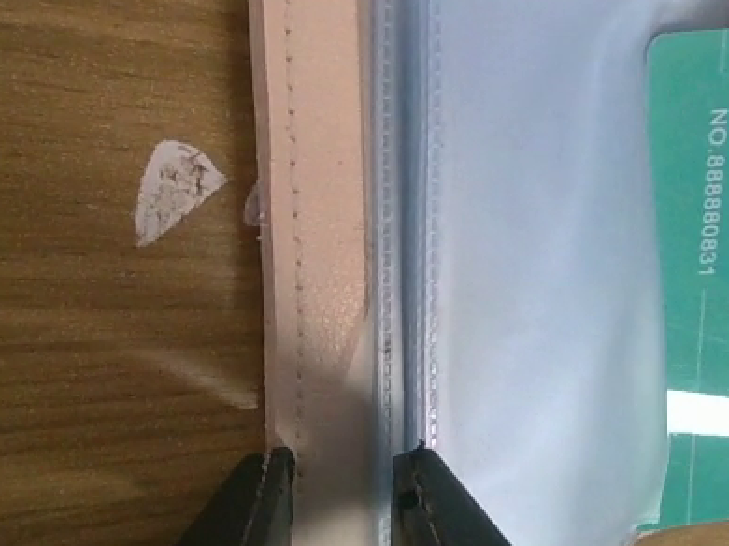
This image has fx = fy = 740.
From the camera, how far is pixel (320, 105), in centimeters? 8.6 centimeters or so.
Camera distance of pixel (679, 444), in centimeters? Depth: 13.1 centimeters.
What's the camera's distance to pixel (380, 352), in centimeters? The camera is 9.7 centimeters from pixel (380, 352).
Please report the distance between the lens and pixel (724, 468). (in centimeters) Maybe 13.3 centimeters.
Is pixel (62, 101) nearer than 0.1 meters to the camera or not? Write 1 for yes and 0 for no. 1
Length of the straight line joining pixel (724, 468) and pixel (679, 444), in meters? My estimate is 0.010 meters.
